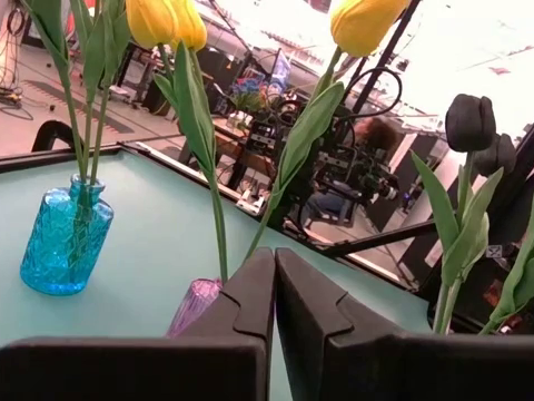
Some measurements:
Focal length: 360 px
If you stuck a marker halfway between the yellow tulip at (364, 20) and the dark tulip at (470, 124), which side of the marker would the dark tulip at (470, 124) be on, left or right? right
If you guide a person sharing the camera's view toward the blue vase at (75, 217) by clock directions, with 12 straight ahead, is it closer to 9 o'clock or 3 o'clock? 9 o'clock
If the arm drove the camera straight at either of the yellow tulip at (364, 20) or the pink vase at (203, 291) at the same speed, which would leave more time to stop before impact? the pink vase
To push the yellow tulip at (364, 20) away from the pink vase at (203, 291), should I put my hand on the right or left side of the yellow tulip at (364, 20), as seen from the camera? left
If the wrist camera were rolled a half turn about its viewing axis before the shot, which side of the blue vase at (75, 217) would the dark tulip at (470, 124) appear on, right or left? left
